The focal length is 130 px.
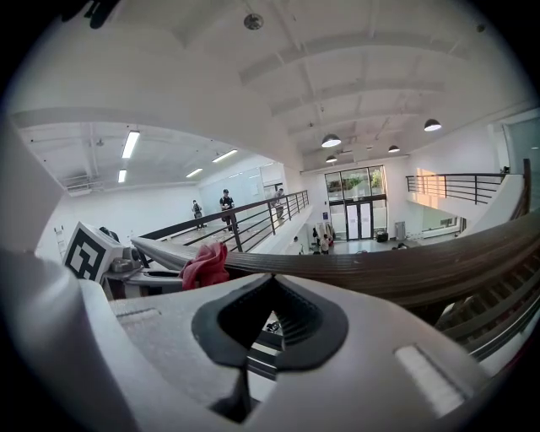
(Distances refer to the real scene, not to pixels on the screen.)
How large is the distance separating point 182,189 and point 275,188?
18.333 feet

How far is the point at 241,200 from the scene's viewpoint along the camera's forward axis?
554.4 centimetres

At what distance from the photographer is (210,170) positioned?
5939 mm

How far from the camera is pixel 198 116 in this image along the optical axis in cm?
134.2

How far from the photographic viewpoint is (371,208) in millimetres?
6382

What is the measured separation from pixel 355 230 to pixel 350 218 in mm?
817

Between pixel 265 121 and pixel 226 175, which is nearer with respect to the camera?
pixel 265 121

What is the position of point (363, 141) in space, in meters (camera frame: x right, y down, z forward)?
(4.374, -3.504, 5.102)

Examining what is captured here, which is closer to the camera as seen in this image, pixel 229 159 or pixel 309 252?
pixel 229 159

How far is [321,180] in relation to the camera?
6.964 metres

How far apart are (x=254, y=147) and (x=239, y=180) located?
3.079 meters

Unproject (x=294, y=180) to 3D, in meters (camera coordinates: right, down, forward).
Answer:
(0.867, -1.443, 5.644)

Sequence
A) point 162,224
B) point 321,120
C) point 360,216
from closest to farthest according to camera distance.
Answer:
point 321,120
point 162,224
point 360,216

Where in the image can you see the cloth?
[206,263]

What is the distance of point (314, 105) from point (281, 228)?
150.79 inches

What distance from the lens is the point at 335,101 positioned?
288.7 cm

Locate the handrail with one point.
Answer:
(396, 265)

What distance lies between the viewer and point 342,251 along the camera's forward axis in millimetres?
6236

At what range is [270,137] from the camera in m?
3.248
